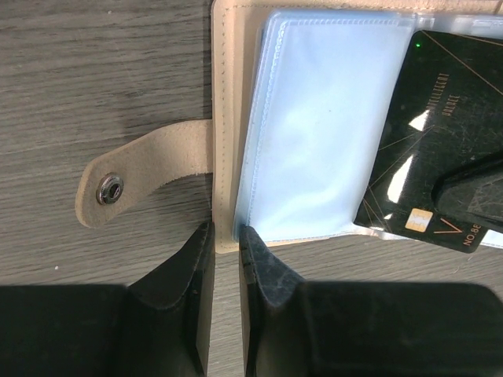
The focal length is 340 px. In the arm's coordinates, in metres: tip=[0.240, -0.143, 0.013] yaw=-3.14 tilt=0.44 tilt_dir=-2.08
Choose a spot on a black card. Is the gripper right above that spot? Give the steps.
Black card: at (477, 101)
Where the gripper would land: (222, 229)
Gap right in the image ≈ 0.092 m
Gap up in the image ≈ 0.057 m
Image right, in the arm's axes = (cos(yaw), sin(yaw)) = (cos(-3.14), sin(-3.14)) = (-1.000, -0.002)
Image up, in the arm's axes = (-sin(yaw), cos(yaw)) = (0.002, -1.000)
Move = gap right · image right + gap up · image up = 0.092 · (-1.000, -0.002) + 0.057 · (0.002, -1.000) = (-0.092, -0.057) m
Goal = tip + move = (0.240, -0.143) + (-0.092, -0.057) = (0.148, -0.200) m
Length of the move = √((-0.092)² + (-0.057)²) = 0.108 m
Lined up (within 0.02 m)? 0.108 ≥ 0.02, so no
